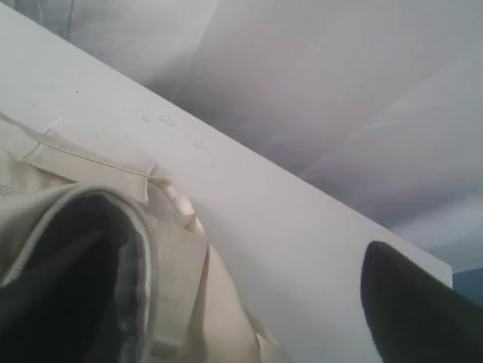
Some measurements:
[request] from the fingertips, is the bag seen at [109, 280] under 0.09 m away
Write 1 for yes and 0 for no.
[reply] 1
